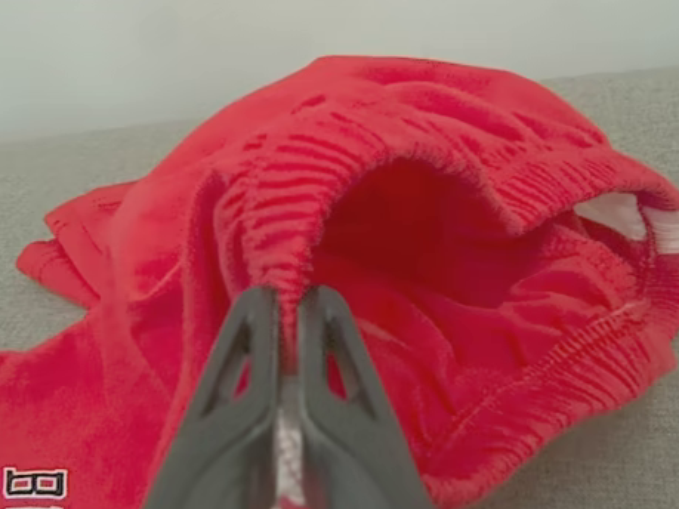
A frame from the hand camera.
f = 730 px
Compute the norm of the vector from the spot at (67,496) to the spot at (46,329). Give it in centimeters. 8.6 cm
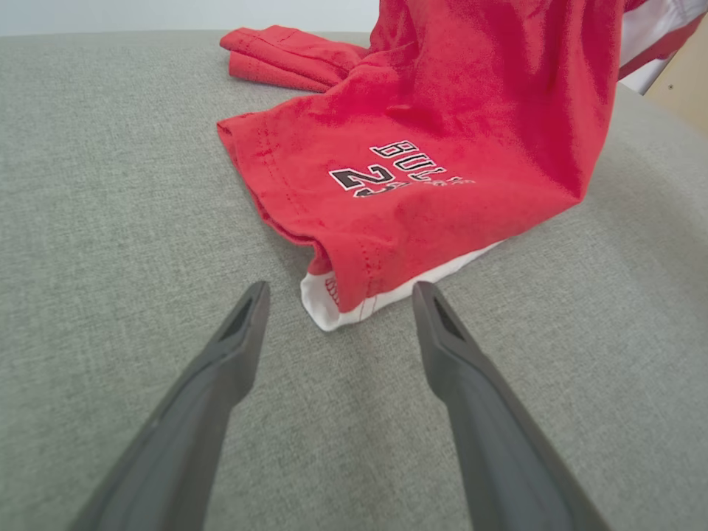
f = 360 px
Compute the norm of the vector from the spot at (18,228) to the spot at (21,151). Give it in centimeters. 4.5 cm
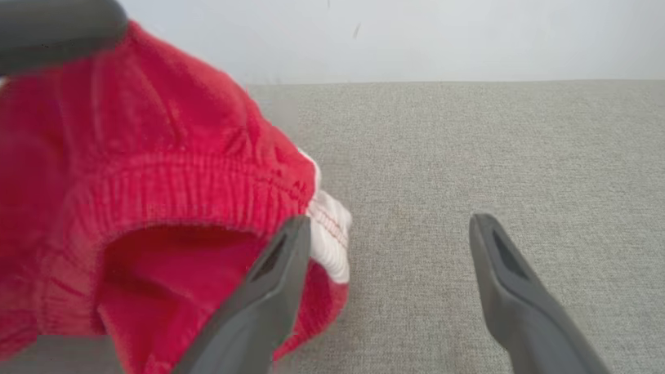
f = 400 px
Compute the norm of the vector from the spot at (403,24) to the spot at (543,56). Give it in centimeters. 19.1 cm
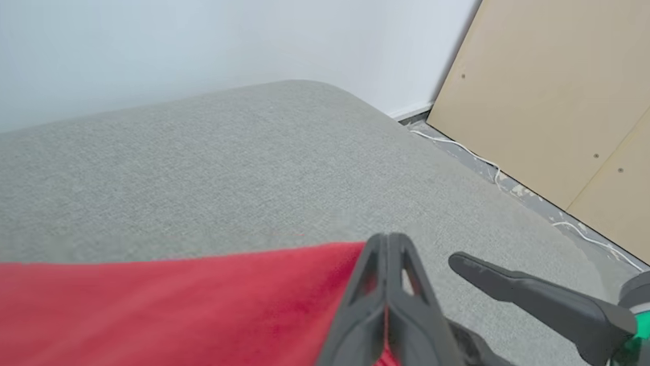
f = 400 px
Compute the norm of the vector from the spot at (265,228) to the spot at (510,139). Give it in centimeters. 106.1 cm
